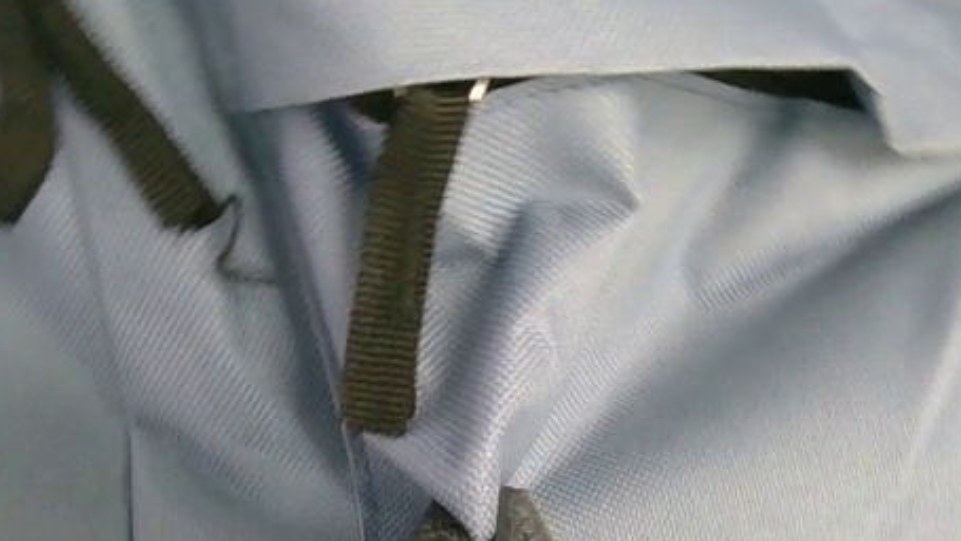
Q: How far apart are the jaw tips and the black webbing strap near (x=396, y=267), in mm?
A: 42 millimeters from the fingertips.
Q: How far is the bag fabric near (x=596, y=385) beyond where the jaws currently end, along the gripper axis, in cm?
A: 2.1 centimeters more.
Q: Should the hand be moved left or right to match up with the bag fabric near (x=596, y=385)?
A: Right, that's it.
